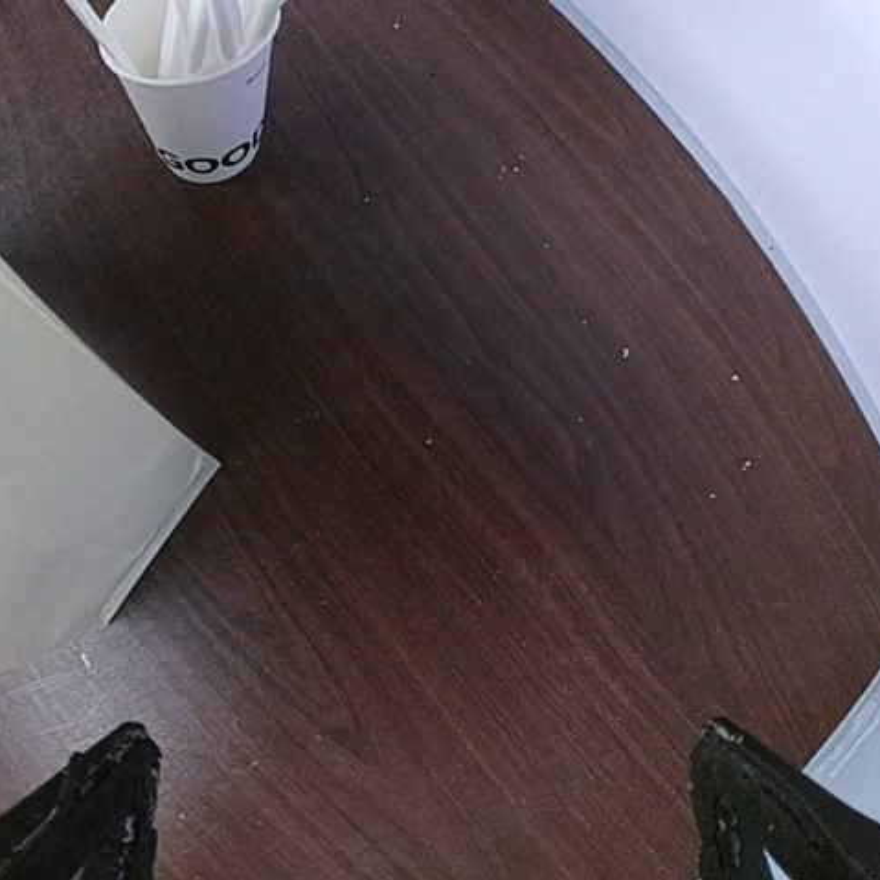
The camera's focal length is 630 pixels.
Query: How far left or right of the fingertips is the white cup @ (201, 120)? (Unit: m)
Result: 0.109 m left or so.
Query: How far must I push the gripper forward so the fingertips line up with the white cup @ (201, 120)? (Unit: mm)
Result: Around 246 mm to go.
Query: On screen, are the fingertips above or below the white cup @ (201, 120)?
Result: In the picture, the fingertips are below the white cup @ (201, 120).
